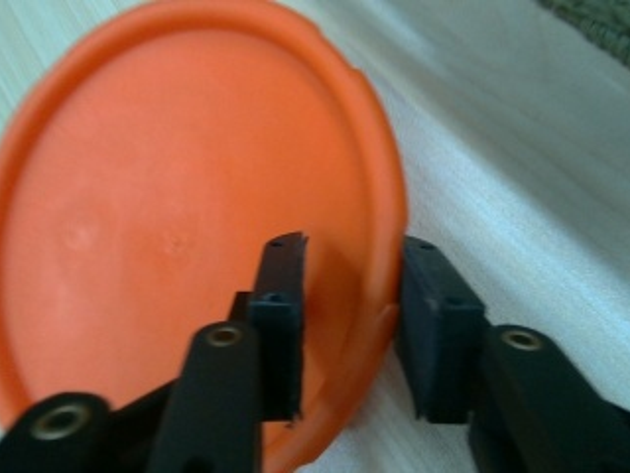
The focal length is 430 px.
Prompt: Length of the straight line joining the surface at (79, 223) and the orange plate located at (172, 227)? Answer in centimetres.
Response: approx 4.0 centimetres

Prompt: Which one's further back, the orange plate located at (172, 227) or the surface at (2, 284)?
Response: the surface at (2, 284)

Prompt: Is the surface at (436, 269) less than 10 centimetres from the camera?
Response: Yes

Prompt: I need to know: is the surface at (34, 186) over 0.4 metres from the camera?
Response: No

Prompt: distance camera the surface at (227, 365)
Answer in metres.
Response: 0.061 metres from the camera.

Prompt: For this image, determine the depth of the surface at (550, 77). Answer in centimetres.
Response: It's about 12.0 centimetres away.

